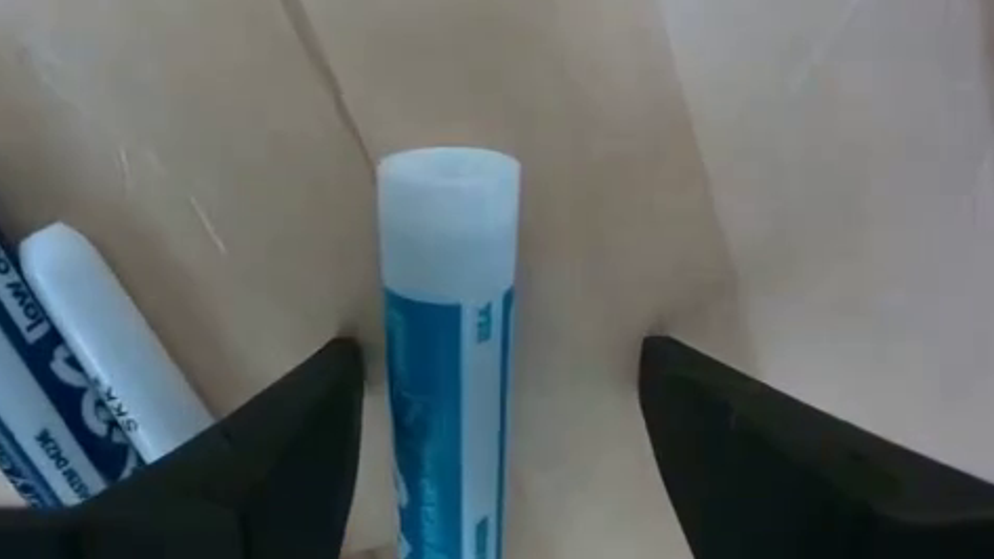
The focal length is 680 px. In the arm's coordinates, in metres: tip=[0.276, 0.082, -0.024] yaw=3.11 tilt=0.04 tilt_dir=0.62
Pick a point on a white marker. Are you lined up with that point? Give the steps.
White marker: at (156, 406)
Where the gripper would land: (503, 356)
Offset right in the picture ≈ -0.049 m
Offset up in the picture ≈ 0.002 m
Picture right, in the arm's axes = (cos(yaw), sin(yaw)) = (cos(3.11), sin(3.11)) = (-1.000, 0.032)
Picture up, in the arm's axes = (-sin(yaw), cos(yaw)) = (-0.032, -1.000)
Move = offset right × picture right + offset up × picture up = -0.049 × (-1.000, 0.032) + 0.002 × (-0.032, -1.000) = (0.049, -0.004) m
Goal = tip + move = (0.276, 0.082) + (0.049, -0.004) = (0.325, 0.078) m
Length of the move = √(0.049² + (-0.004)²) = 0.049 m
Lined up (within 0.02 m)? 0.049 ≥ 0.02, so no
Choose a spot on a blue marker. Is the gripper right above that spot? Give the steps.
Blue marker: at (446, 185)
Where the gripper would land: (503, 356)
Offset right in the picture ≈ -0.009 m
Offset up in the picture ≈ 0.036 m
Picture right, in the arm's axes = (cos(yaw), sin(yaw)) = (cos(3.11), sin(3.11)) = (-1.000, 0.032)
Picture up, in the arm's axes = (-sin(yaw), cos(yaw)) = (-0.032, -1.000)
Move = offset right × picture right + offset up × picture up = -0.009 × (-1.000, 0.032) + 0.036 × (-0.032, -1.000) = (0.008, -0.036) m
Goal = tip + move = (0.276, 0.082) + (0.008, -0.036) = (0.284, 0.046) m
Length of the move = √(0.008² + (-0.036)²) = 0.037 m
Lined up (within 0.02 m)? 0.037 ≥ 0.02, so no
